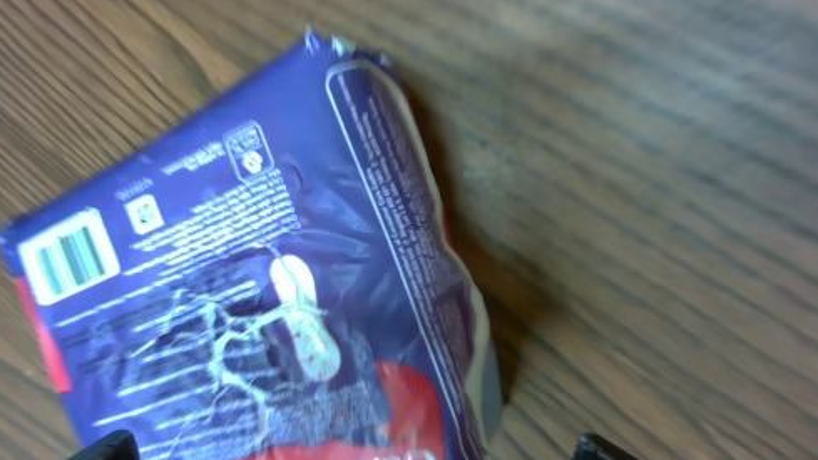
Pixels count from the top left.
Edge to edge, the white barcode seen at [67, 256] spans 0.019 m.
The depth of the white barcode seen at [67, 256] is 0.147 m.
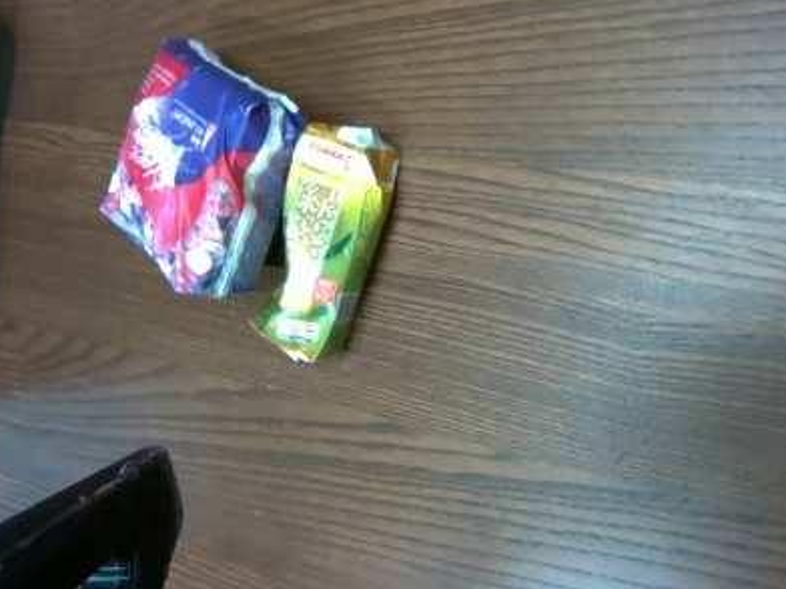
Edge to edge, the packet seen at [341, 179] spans 0.052 m.
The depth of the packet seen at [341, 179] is 0.377 m.
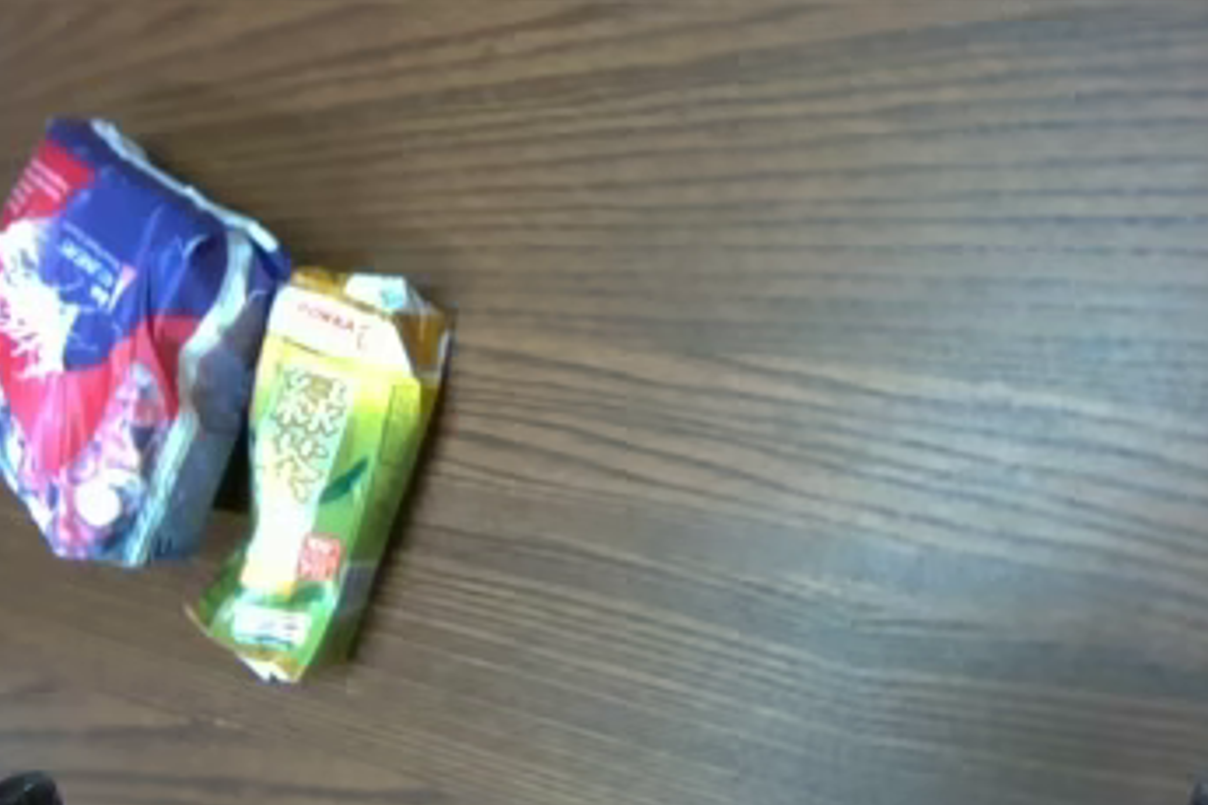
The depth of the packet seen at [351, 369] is 0.383 m.
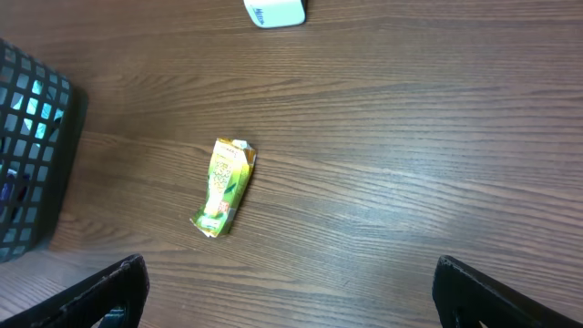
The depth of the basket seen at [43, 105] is 0.515 m.
